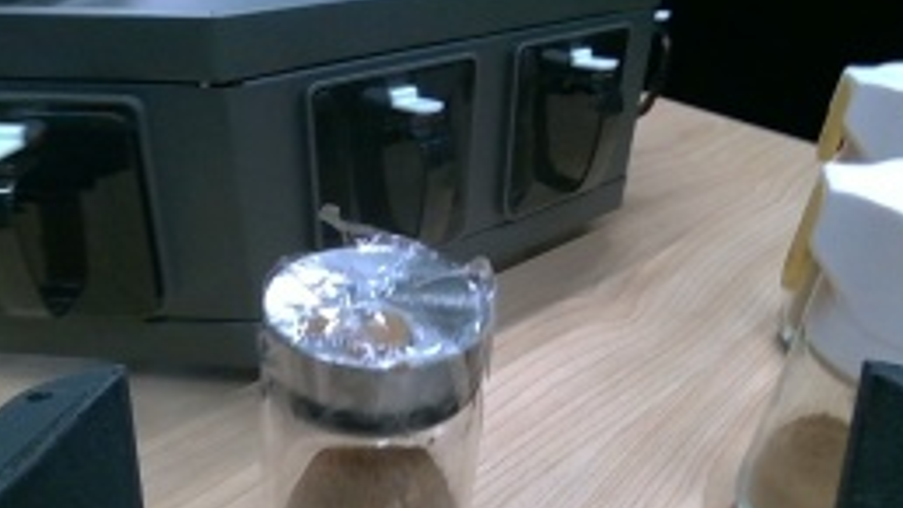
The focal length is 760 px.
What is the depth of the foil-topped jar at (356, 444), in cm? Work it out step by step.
Physical size ≈ 5.5 cm
Edges: (267, 444), (474, 444)
Size in pixels = 474 - 267 = 207 px
Depth = focal length · physical size / size in pixels = 760 · 5.5 / 207 = 20.2 cm
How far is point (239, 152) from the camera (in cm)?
27.3
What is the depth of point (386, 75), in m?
0.299
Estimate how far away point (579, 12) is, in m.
0.354
